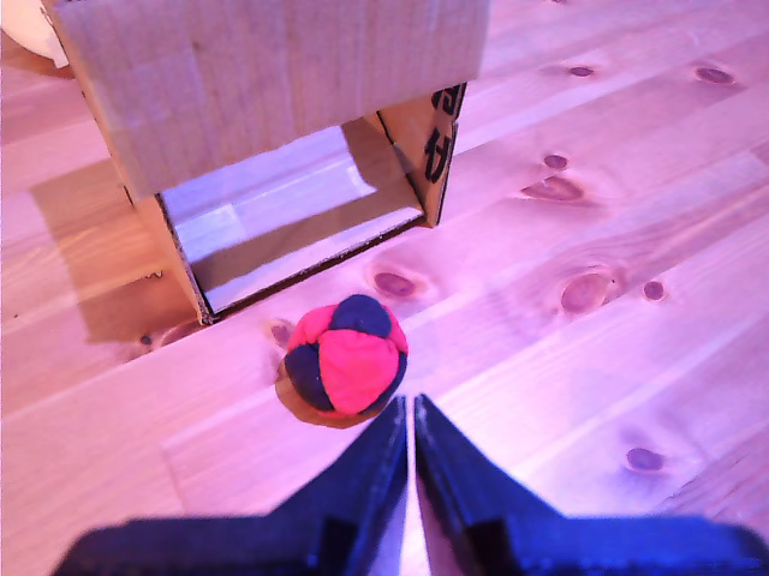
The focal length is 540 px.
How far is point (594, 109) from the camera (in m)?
0.394
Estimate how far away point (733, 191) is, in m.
0.358
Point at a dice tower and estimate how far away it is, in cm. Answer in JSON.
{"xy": [258, 84], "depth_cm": 18.7}
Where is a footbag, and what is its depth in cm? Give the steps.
Position in the image: (345, 358)
Opposite edges: (289, 381), (405, 338)
Size in the image = √((405 - 289)² + (381 - 338)²) = 124 px
Actual size ≈ 5.7 cm
Distance from the camera = focal length × actual size / size in the image = 540 × 5.7 / 124 = 24.8 cm
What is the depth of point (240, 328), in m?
0.284
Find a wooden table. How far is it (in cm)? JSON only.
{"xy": [624, 396], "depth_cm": 27.6}
